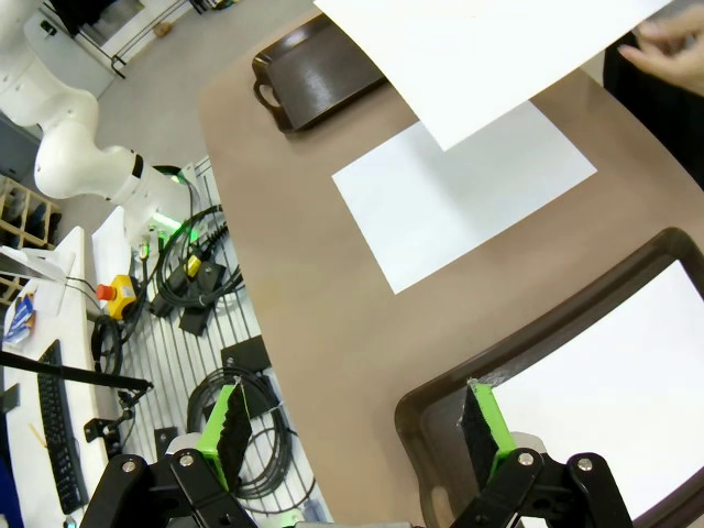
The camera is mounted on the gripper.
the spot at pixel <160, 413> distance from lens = 0.727 meters.
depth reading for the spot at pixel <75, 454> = 0.691 meters.
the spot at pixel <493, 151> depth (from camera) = 0.480 meters.
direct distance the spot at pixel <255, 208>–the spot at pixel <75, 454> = 0.729 meters.
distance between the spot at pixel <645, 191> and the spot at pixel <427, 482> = 0.419 meters.
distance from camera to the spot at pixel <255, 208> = 0.600 meters.
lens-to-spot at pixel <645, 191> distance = 0.386 meters.
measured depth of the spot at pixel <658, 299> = 0.341 meters.
